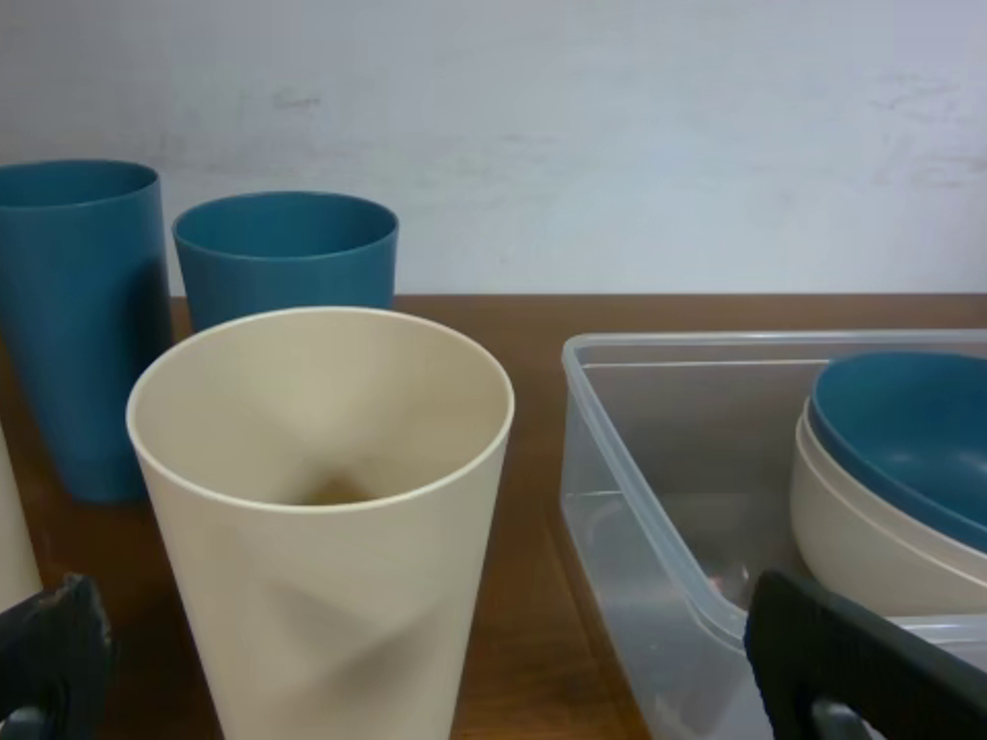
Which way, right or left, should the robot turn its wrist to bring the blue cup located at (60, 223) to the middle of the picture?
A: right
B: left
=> B
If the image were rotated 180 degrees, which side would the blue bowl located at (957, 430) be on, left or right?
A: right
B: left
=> B
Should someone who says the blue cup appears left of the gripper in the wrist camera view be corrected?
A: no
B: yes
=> A
